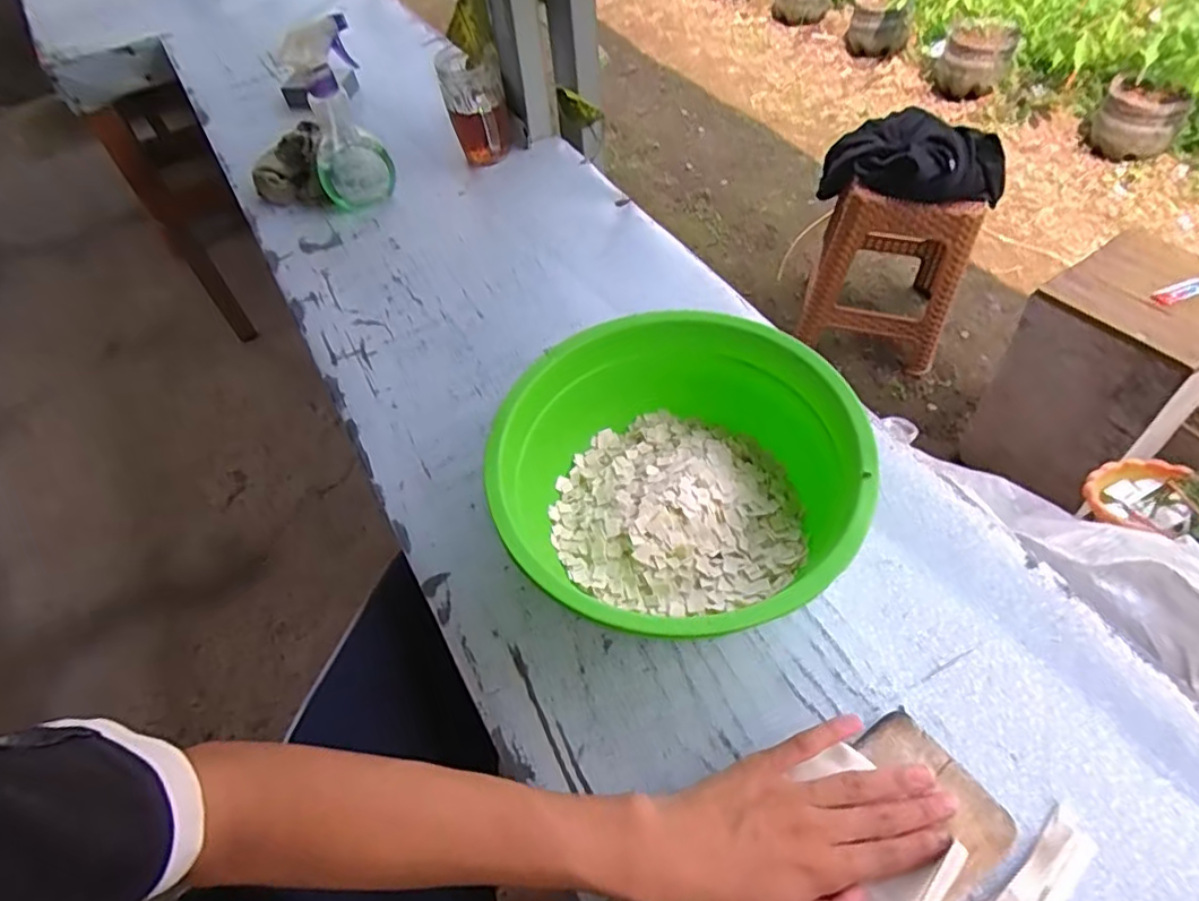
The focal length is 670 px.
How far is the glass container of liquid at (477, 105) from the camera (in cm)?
87.2
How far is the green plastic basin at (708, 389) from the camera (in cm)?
49.6
